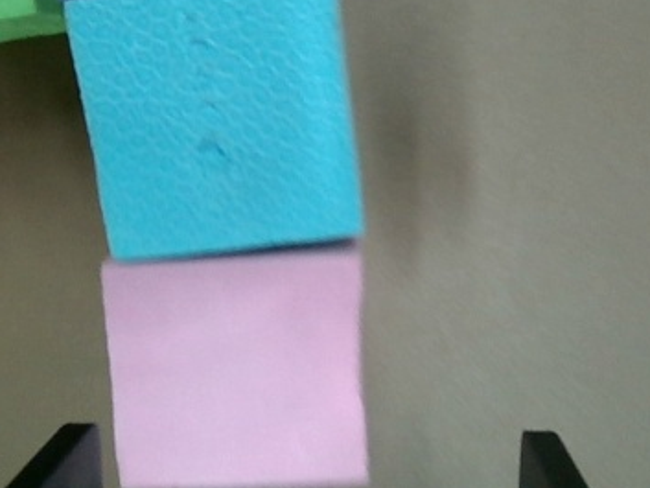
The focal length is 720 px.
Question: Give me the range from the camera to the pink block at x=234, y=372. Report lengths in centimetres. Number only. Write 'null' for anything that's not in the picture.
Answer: 16.4

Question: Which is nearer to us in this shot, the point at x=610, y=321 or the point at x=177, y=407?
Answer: point at x=177, y=407

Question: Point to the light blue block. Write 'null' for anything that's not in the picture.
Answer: x=220, y=111

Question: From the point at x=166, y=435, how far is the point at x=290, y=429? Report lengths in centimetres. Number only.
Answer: 2.8

